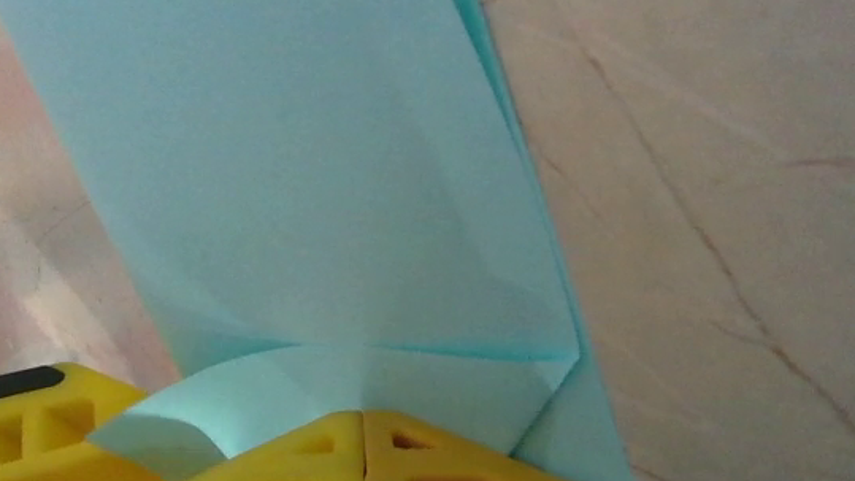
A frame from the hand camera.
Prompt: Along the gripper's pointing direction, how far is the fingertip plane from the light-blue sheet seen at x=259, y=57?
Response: 15 millimetres

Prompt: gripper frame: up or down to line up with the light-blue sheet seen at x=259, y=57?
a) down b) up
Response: b) up

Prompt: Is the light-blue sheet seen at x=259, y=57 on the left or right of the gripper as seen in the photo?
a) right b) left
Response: b) left

